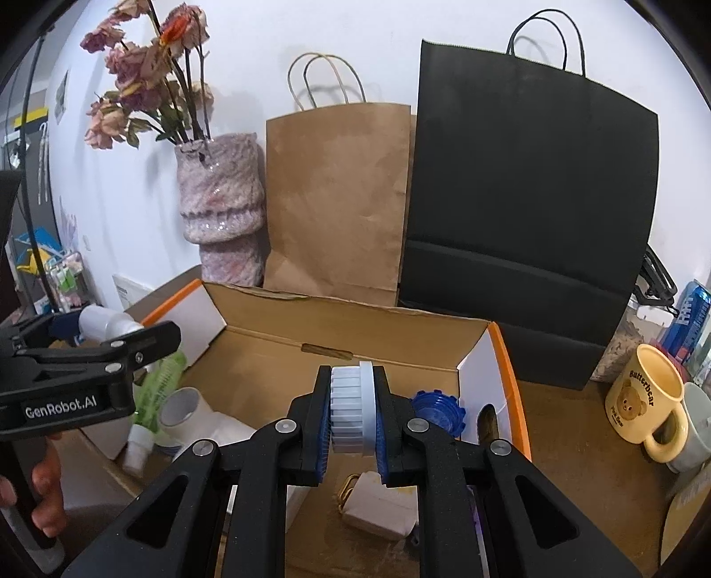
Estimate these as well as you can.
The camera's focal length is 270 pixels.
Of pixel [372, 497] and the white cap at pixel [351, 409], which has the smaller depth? the white cap at pixel [351, 409]
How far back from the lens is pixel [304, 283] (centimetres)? approximately 35.3 cm
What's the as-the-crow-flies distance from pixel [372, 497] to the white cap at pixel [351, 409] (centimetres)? approximately 8.4 cm
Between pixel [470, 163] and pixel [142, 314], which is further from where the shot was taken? pixel [142, 314]
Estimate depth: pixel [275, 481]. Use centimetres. approximately 5.1 cm
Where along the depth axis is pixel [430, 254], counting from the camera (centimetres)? approximately 23.9 cm
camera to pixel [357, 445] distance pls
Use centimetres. approximately 8.8 cm
